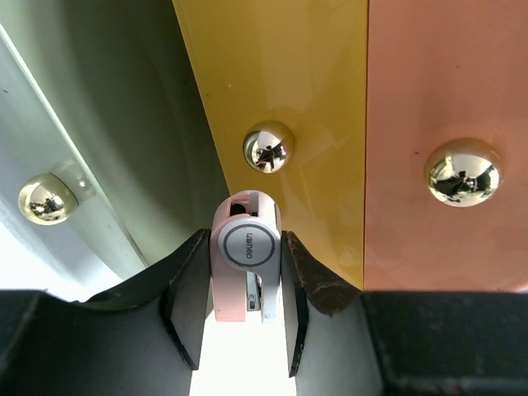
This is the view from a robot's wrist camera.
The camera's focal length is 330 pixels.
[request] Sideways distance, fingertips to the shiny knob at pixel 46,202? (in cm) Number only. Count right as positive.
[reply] -8.7
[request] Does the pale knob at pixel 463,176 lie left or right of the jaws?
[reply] right
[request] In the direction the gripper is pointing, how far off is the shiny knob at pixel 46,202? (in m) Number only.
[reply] 0.006
